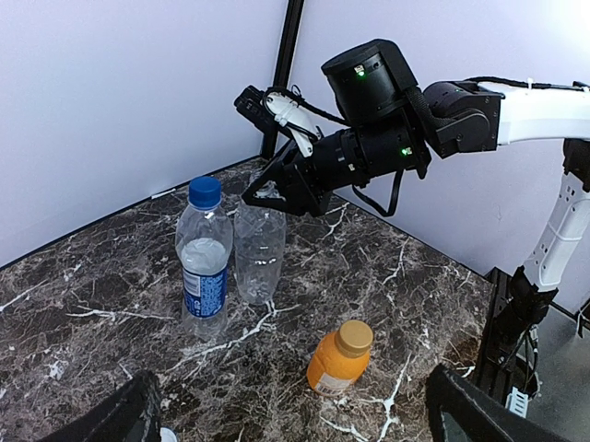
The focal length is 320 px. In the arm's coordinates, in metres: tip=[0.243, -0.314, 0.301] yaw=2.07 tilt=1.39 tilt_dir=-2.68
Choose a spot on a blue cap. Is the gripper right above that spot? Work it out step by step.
Blue cap: at (204, 188)
Spot straight below the gripper: below the image
Offset right in the image ≈ -0.072 m
Offset up in the image ≈ 0.207 m
Image right, in the arm's axes = (cos(yaw), sin(yaw)) = (cos(2.07), sin(2.07)) = (-0.479, 0.878)
Image up, in the arm's axes = (-sin(yaw), cos(yaw)) = (-0.878, -0.479)
Move = offset right × image right + offset up × image up = -0.072 × (-0.479, 0.878) + 0.207 × (-0.878, -0.479) = (-0.147, -0.162) m
Goal = tip + move = (0.243, -0.314) + (-0.147, -0.162) = (0.096, -0.476) m
Length of the move = √((-0.147)² + (-0.162)²) = 0.219 m
Lined up (within 0.02 m)? 0.219 ≥ 0.02, so no
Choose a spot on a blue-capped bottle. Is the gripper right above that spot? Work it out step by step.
Blue-capped bottle: at (204, 229)
Spot straight below the gripper: below the image
Offset right in the image ≈ -0.068 m
Offset up in the image ≈ 0.197 m
Image right, in the arm's axes = (cos(yaw), sin(yaw)) = (cos(2.07), sin(2.07)) = (-0.479, 0.878)
Image up, in the arm's axes = (-sin(yaw), cos(yaw)) = (-0.878, -0.479)
Move = offset right × image right + offset up × image up = -0.068 × (-0.479, 0.878) + 0.197 × (-0.878, -0.479) = (-0.140, -0.154) m
Goal = tip + move = (0.243, -0.314) + (-0.140, -0.154) = (0.103, -0.468) m
Length of the move = √((-0.140)² + (-0.154)²) = 0.208 m
Lined up (within 0.02 m)? 0.208 ≥ 0.02, so no
